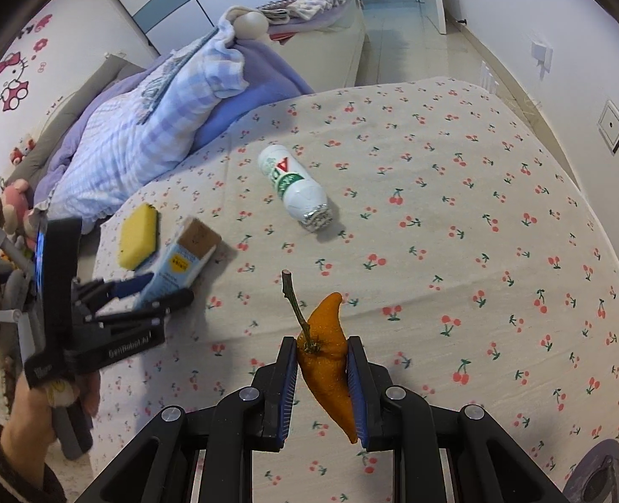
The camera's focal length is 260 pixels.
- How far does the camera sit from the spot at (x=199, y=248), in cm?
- 22.9 centimeters
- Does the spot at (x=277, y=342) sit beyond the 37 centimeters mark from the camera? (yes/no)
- No
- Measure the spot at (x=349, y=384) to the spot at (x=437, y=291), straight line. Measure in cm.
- 11.3 centimeters
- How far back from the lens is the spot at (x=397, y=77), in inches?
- 36.1 inches
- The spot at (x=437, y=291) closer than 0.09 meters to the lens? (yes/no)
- No
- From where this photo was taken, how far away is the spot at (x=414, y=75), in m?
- 0.907 meters
